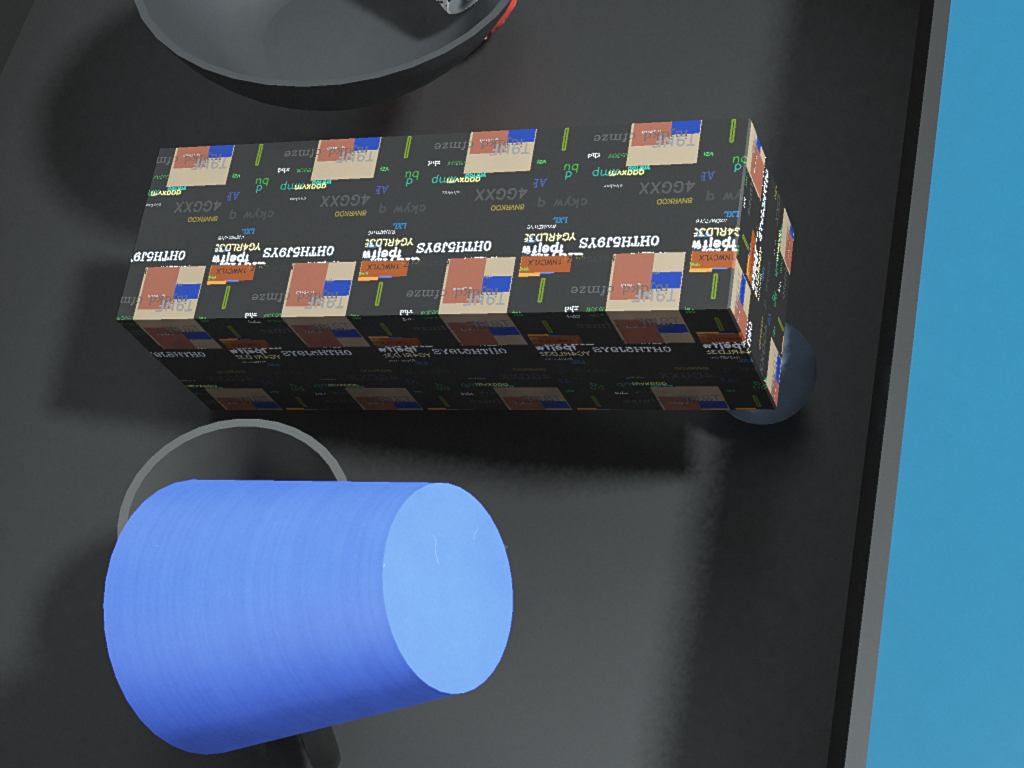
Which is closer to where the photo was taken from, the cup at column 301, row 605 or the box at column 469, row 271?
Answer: The cup.
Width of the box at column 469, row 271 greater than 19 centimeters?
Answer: No.
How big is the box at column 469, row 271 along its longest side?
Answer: Approximately 23.4 centimeters.
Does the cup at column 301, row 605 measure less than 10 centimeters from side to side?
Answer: Yes.
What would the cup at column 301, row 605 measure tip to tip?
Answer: Approximately 11.3 centimeters.
